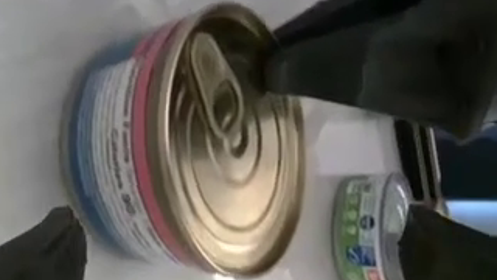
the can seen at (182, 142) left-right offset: left by 1.4cm
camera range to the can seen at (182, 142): 13.9cm
